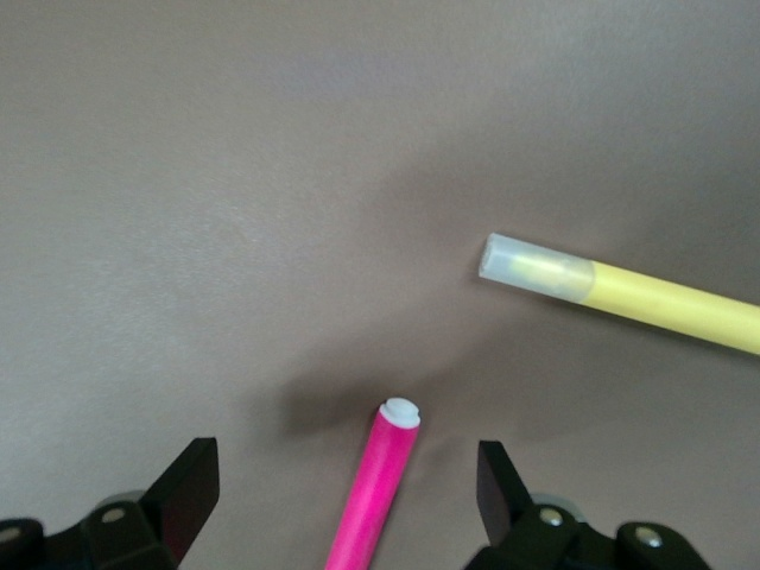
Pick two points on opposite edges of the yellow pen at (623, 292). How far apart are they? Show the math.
Real size ≈ 1.6 cm
Edges: (617, 315), (630, 270)
Size in the image = √((630 − 617)² + (315 − 270)²) = 47 px
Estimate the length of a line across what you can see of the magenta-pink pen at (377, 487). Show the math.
Real size ≈ 1.7 cm
Edges: (354, 480), (396, 494)
Size in the image = √((396 − 354)² + (494 − 480)²) = 44 px
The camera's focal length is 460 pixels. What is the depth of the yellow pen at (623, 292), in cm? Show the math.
Depth = focal length × real size / size in the image = 460 × 1.6 / 47 = 15.7 cm
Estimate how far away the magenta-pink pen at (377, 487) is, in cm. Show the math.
Depth = focal length × real size / size in the image = 460 × 1.7 / 44 = 17.8 cm
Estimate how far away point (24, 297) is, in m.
0.177
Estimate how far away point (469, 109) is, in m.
0.159
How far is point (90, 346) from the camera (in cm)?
17.8
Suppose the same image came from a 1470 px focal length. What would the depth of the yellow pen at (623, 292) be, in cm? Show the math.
Depth = focal length × real size / size in the image = 1470 × 1.6 / 47 = 50.0 cm
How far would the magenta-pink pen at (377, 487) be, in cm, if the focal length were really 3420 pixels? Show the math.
Depth = focal length × real size / size in the image = 3420 × 1.7 / 44 = 132.1 cm
